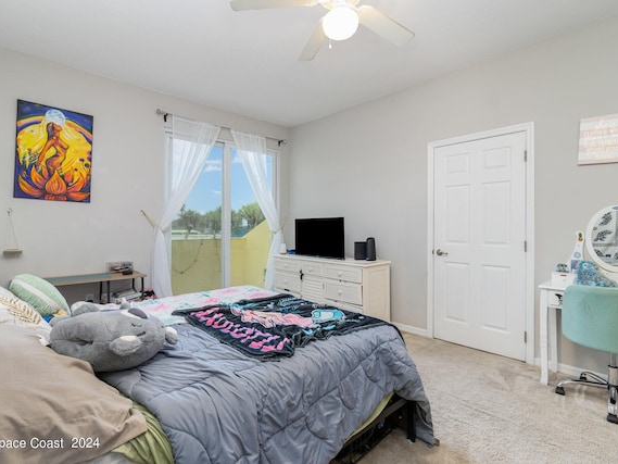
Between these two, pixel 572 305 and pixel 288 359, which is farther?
pixel 572 305

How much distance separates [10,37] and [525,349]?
5213mm

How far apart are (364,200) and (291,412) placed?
321cm

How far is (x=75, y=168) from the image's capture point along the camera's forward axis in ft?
10.2

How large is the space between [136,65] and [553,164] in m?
3.93

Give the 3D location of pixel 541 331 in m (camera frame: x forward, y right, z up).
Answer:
(2.60, 1.81, -0.78)

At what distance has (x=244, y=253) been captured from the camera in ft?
15.4

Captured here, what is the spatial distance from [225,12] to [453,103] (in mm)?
2374

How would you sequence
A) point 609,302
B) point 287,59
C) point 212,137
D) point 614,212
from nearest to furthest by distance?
1. point 609,302
2. point 614,212
3. point 287,59
4. point 212,137

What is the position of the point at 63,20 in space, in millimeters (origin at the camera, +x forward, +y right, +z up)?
(2390, -1903, 1639)

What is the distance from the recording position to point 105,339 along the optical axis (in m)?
1.17

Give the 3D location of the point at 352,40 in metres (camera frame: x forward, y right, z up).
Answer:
(2.76, 0.36, 1.63)

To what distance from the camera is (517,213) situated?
9.89 feet

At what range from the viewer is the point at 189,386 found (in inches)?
46.1

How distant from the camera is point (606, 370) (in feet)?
8.50

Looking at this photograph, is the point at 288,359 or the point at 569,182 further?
the point at 569,182

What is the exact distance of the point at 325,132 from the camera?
4662mm

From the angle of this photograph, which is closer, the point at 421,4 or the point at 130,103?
the point at 421,4

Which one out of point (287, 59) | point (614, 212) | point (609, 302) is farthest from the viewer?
point (287, 59)

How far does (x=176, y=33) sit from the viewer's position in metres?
2.59

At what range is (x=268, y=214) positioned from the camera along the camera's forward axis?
4815 mm

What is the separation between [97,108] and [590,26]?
14.8ft

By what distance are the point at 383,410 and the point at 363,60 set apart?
2.92m
